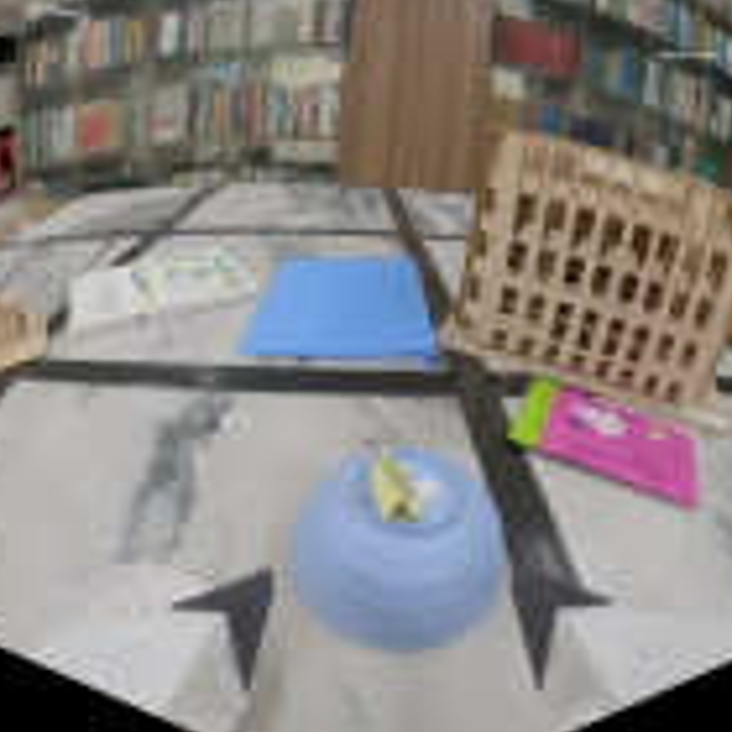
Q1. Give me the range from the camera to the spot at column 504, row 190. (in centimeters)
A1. 44.9

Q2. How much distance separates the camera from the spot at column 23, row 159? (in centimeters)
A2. 189.1

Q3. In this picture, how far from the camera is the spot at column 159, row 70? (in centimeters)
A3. 182.1

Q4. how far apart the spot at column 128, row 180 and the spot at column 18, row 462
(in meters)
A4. 2.371

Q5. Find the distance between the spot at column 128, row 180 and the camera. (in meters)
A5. 2.155

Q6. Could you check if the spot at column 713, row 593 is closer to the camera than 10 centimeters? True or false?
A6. false

